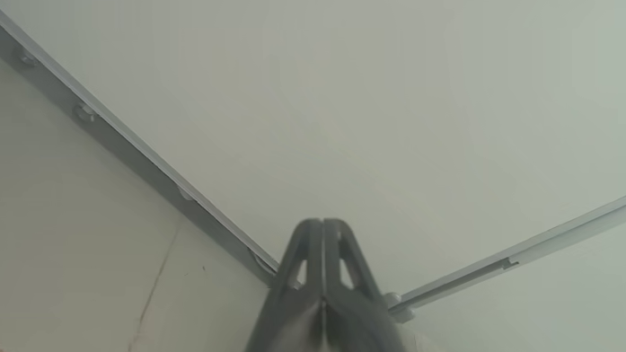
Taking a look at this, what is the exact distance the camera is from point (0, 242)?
54.7 centimetres

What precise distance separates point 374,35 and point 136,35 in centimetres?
34.5

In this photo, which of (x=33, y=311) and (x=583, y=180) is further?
(x=583, y=180)

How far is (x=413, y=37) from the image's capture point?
62.9 centimetres

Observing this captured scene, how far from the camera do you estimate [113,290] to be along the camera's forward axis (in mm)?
651

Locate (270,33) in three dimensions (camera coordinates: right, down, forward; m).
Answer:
(-0.061, -0.206, 0.635)

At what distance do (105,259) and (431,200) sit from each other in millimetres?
568

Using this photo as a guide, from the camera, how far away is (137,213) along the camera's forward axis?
30.20 inches

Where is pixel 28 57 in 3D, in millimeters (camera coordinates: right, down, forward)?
(-464, -194, 717)

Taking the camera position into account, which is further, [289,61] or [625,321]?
[625,321]

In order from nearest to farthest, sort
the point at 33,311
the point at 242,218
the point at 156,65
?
the point at 33,311 → the point at 156,65 → the point at 242,218

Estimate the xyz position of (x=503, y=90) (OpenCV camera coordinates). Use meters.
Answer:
(0.298, -0.134, 0.677)

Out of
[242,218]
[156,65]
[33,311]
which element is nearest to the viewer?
[33,311]

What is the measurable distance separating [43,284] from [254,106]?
38.3 centimetres

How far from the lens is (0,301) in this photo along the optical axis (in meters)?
0.52

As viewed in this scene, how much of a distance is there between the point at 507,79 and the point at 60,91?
738 millimetres

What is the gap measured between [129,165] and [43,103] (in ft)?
0.56

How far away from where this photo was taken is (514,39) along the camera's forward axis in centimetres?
62.2

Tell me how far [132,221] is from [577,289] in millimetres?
914

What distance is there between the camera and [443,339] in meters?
1.11

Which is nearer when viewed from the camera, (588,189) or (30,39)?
(30,39)

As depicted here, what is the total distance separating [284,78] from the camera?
0.68m

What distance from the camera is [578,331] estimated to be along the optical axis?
1.01m
